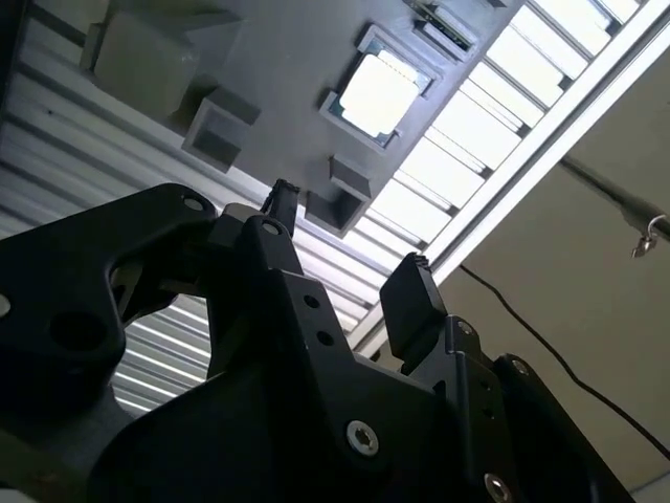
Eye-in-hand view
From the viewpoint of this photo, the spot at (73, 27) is 27 cm away.
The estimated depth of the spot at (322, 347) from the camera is 8 cm.
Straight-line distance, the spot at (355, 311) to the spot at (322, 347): 32 cm.
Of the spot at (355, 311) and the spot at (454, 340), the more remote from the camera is the spot at (355, 311).
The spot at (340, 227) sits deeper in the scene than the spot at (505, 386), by 19 cm.
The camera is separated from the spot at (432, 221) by 35 cm.
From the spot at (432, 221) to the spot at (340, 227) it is 9 cm.
